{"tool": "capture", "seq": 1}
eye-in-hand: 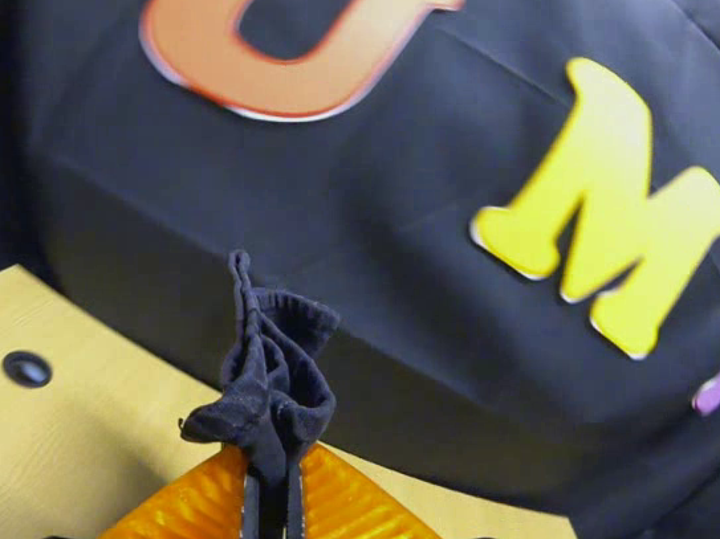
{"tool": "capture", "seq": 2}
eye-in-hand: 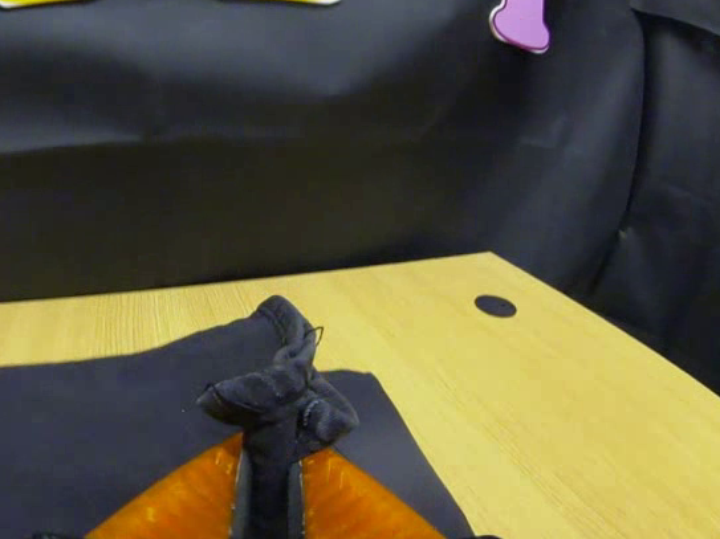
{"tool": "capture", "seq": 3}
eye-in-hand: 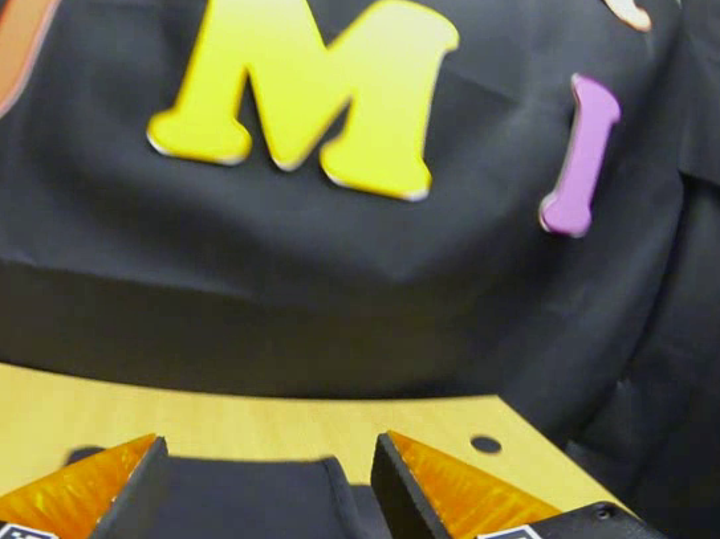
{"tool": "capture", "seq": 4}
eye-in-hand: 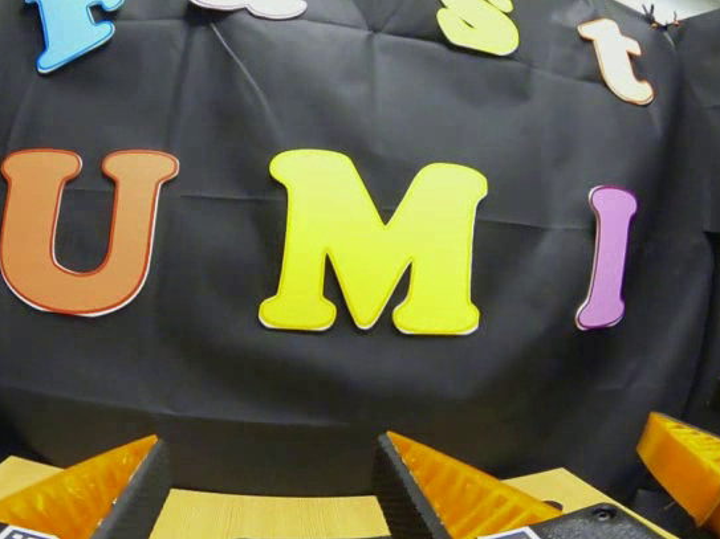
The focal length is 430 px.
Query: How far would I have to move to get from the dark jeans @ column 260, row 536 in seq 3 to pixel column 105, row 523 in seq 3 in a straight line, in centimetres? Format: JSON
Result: {"result_cm": 30.0}
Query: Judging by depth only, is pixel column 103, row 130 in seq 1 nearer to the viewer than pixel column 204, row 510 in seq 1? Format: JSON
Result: {"result": false}
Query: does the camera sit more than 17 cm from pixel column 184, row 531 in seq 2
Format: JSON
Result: {"result": false}
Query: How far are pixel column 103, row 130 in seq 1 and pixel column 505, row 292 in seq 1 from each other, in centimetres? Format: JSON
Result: {"result_cm": 49.8}
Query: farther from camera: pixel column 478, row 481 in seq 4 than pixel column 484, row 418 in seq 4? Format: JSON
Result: {"result": false}
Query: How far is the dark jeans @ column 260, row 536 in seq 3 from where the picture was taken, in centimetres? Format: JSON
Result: {"result_cm": 29.4}
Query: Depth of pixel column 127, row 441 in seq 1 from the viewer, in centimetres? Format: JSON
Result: {"result_cm": 33.6}
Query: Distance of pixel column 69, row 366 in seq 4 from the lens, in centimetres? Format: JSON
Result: {"result_cm": 52.3}
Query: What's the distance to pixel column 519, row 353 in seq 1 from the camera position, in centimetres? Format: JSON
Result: {"result_cm": 47.6}
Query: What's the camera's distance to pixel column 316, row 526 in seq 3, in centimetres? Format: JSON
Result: {"result_cm": 32.3}
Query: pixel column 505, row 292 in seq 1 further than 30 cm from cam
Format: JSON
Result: {"result": true}
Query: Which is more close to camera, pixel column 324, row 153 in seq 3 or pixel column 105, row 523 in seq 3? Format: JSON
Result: {"result": "pixel column 105, row 523 in seq 3"}
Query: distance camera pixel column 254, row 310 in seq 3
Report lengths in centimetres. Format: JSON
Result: {"result_cm": 50.4}
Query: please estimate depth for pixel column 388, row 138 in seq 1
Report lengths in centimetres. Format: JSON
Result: {"result_cm": 42.9}
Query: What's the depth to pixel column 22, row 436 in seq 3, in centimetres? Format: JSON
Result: {"result_cm": 31.5}
